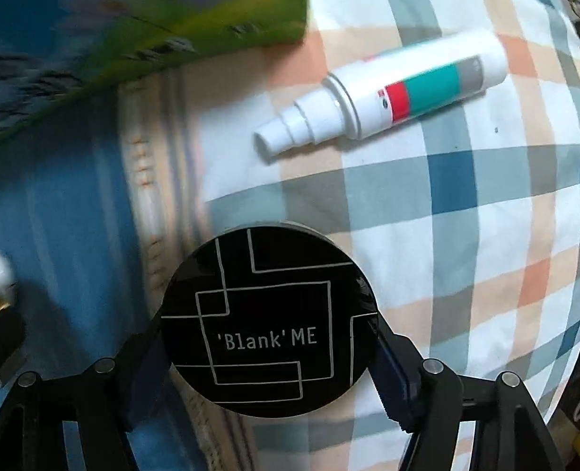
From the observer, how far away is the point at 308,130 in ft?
0.43

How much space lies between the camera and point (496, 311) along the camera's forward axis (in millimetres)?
167

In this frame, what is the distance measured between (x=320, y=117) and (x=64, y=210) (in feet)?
0.58

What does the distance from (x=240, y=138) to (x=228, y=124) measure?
0.01m

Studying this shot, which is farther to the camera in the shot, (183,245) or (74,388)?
(183,245)

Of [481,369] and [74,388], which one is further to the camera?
[481,369]

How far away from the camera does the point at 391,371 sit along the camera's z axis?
78 mm

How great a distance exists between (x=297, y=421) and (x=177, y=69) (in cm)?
23.9

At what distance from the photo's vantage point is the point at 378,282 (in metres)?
0.16

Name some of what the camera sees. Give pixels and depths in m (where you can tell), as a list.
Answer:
- white spray bottle (383,98)
- checked sheet (482,240): 0.158 m
- round black case (268,320): 0.092 m

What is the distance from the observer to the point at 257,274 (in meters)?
0.09

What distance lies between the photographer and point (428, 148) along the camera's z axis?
148 mm

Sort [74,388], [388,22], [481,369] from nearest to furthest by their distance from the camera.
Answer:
1. [74,388]
2. [388,22]
3. [481,369]

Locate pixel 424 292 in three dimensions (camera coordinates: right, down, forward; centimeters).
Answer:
(8.2, 3.4, 16.1)

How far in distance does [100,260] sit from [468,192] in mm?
238

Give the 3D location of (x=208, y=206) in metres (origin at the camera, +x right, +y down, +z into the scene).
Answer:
(-0.044, -0.015, 0.153)

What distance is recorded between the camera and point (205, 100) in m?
0.14

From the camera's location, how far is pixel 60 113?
0.456 ft
